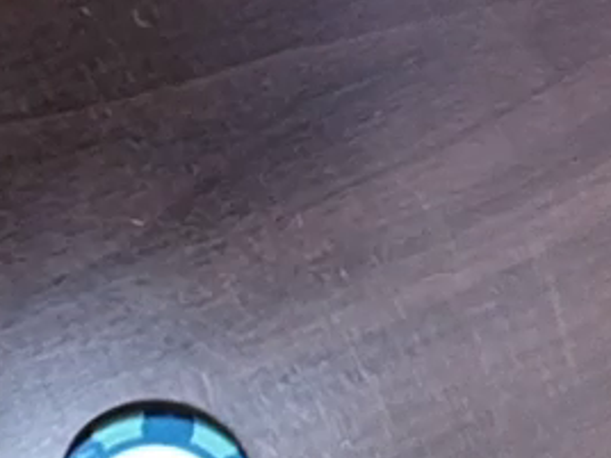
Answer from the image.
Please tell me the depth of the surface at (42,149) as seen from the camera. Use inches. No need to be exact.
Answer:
approx. 5 in
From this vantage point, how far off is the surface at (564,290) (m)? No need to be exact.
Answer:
approx. 0.16 m
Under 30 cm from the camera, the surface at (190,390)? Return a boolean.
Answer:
true
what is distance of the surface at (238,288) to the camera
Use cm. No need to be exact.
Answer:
approx. 14 cm
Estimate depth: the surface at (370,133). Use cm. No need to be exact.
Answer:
approx. 14 cm
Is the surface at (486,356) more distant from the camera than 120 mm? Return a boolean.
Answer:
true
